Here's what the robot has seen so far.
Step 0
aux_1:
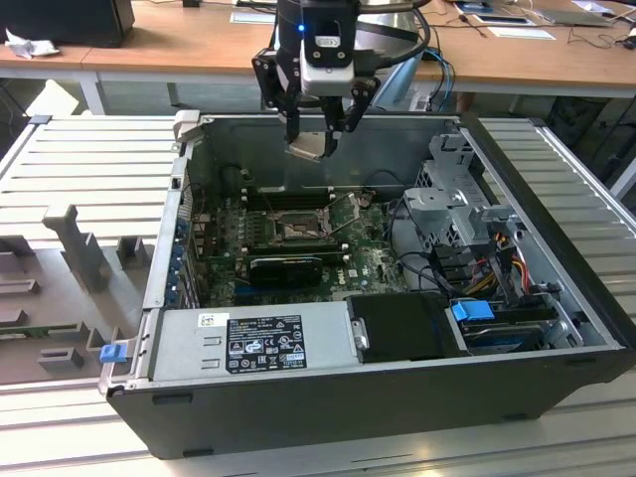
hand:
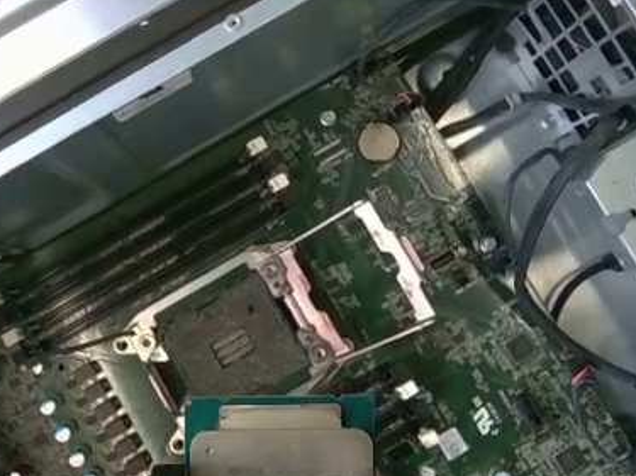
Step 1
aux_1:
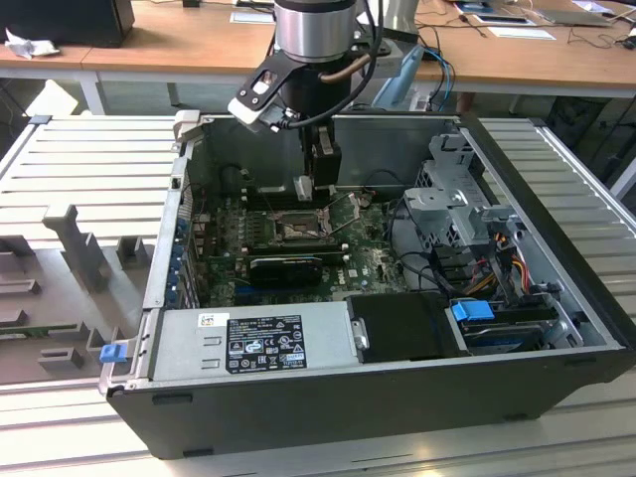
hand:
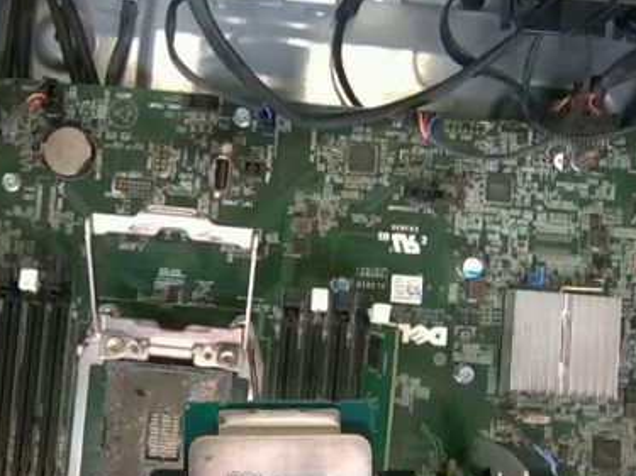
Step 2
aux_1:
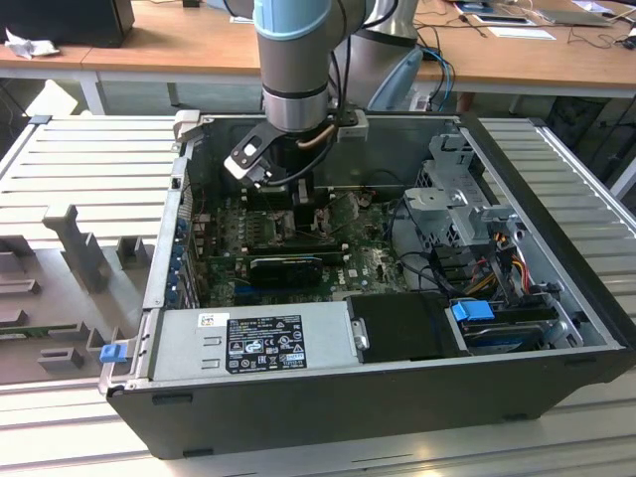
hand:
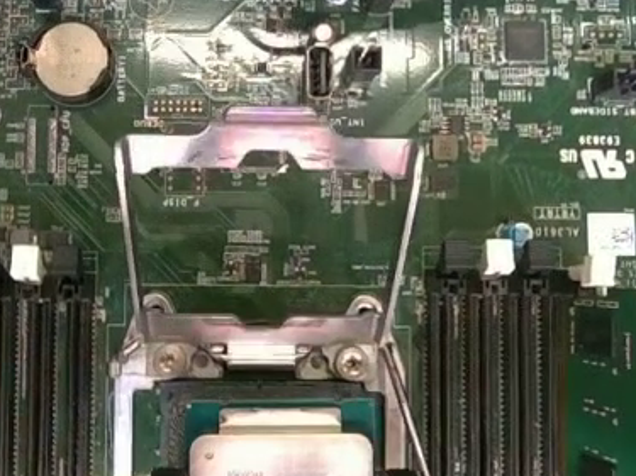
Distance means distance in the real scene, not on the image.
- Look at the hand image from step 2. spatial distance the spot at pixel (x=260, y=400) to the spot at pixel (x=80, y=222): 6.7 cm
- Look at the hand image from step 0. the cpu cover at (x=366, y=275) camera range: 33.8 cm
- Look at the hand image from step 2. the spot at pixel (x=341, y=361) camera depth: 17.2 cm
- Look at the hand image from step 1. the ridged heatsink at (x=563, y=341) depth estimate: 28.1 cm
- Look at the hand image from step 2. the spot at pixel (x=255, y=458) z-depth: 15.6 cm
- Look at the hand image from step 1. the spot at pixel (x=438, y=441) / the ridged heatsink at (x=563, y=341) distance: 6.4 cm
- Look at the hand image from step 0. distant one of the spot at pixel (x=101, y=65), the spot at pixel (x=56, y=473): the spot at pixel (x=56, y=473)
